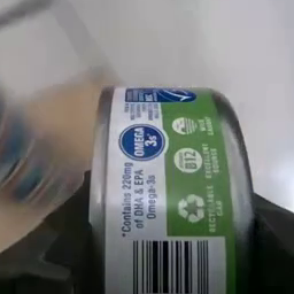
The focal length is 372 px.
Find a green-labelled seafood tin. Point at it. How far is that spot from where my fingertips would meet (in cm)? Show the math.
Where the fingertips would meet: at (160, 190), depth ≈ 10.9 cm
Green-labelled seafood tin: at (171, 207), depth ≈ 7.5 cm
Ahead = object depth - fingertip depth = 7.5 - 10.9 = -3.4 cm
Right of the fingertips ≈ -0.1 cm
Down from the fingertips ≈ -0.2 cm
Distance = sqrt(ahead^2 + right^2 + down^2) = sqrt((-3.4)^2 + (-0.1)^2 + (-0.2)^2) = 3.4 cm
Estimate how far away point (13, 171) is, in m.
0.309
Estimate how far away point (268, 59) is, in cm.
45.4
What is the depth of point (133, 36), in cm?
52.0
